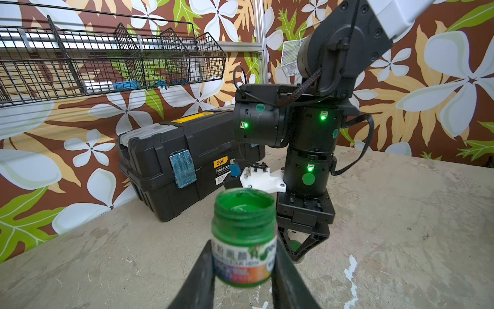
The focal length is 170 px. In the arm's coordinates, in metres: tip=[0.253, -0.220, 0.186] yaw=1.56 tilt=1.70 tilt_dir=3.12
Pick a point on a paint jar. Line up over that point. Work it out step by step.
Paint jar: pixel (244, 240)
Going straight down, the gripper lands at: (245, 250)
Gap right in the image ≈ 0.003 m
Gap up in the image ≈ -0.018 m, ignoring height (the point only appears above the landing spot because of the viewpoint)
Image right, in the arm's axes = (cos(yaw), sin(yaw)) = (cos(1.56), sin(1.56)) = (0.011, 1.000)
Image up, in the arm's axes = (-sin(yaw), cos(yaw)) = (-1.000, 0.011)
Move = gap right · image right + gap up · image up = 0.003 · (0.011, 1.000) + (-0.018) · (-1.000, 0.011) = (0.018, 0.003) m
Goal = tip + move = (0.253, -0.220) + (0.018, 0.003) = (0.271, -0.217) m
Distance to move = √(0.018² + 0.003²) = 0.018 m
Already lined up (within 0.02 m)? 0.018 < 0.02, so yes
